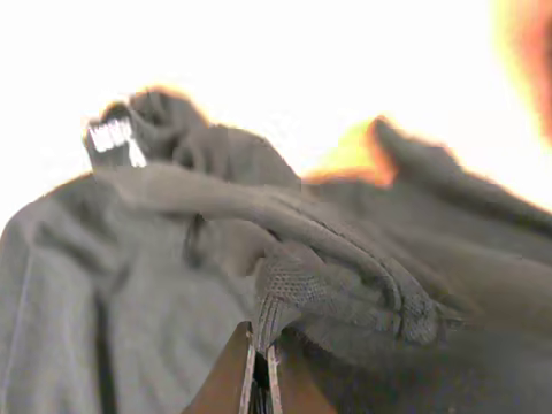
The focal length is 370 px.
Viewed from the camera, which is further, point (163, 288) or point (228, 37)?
point (228, 37)

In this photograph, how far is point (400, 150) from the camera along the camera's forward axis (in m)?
0.36

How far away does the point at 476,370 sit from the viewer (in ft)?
0.95

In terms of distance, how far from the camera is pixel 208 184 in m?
0.26

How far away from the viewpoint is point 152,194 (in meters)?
0.25

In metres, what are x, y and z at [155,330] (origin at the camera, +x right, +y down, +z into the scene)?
(-0.087, 0.089, 0.265)

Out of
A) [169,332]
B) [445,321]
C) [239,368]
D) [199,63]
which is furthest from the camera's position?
[199,63]

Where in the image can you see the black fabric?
[335, 288]

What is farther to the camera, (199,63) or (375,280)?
(199,63)

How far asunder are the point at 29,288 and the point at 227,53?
254 millimetres

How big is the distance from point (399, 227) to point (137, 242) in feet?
0.69

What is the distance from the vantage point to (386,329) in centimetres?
27.9

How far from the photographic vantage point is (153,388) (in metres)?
0.25

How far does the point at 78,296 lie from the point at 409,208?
0.27 metres

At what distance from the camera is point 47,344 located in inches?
9.49

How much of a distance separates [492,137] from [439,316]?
232 mm

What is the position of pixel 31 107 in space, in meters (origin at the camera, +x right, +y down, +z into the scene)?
(-0.193, -0.079, 0.287)

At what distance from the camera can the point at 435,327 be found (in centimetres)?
29.0
